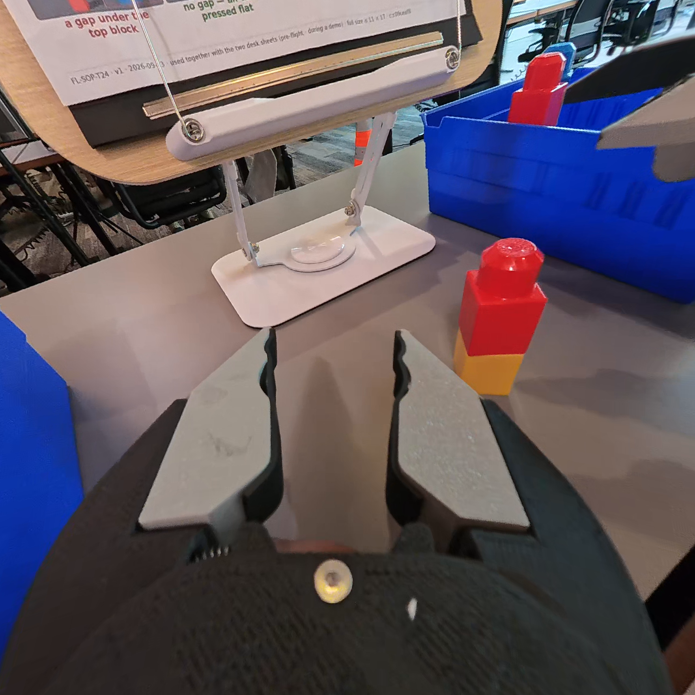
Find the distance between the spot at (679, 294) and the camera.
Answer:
245 millimetres.
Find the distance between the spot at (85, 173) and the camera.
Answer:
3258 millimetres.
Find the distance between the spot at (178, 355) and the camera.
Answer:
278 millimetres.
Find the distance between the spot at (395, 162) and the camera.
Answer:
563 millimetres.
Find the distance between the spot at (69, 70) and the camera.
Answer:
166 millimetres.
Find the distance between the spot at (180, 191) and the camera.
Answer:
1613 millimetres.
